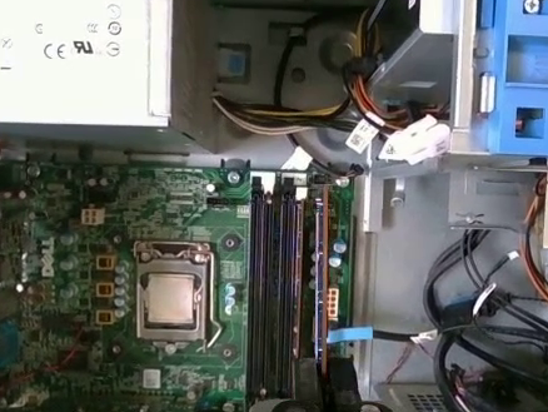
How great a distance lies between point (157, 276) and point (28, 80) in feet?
0.557

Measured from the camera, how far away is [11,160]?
1.083 feet

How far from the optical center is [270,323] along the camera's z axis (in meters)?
0.326

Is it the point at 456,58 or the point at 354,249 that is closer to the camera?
the point at 456,58

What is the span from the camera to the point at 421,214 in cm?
34.8

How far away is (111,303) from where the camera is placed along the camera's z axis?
332mm

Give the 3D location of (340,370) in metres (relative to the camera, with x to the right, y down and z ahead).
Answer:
(0.020, 0.050, 0.149)

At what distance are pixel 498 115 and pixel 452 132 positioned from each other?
0.055ft

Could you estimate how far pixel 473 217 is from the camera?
0.288 meters

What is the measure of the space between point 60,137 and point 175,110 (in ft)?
0.276

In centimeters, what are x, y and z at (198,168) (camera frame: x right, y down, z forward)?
(-5.0, -2.5, 33.1)

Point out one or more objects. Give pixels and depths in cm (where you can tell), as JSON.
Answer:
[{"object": "CPU socket", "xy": [173, 304], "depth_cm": 32.8}, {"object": "blue drive caddy", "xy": [541, 30], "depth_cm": 17.4}, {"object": "ram", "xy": [320, 282]}]

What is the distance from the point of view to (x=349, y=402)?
124 millimetres

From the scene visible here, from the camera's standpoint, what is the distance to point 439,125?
0.212 metres

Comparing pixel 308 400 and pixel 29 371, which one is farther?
pixel 29 371

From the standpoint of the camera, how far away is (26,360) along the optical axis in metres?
0.335

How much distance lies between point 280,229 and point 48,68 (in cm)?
17.5

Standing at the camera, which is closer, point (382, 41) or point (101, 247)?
point (382, 41)
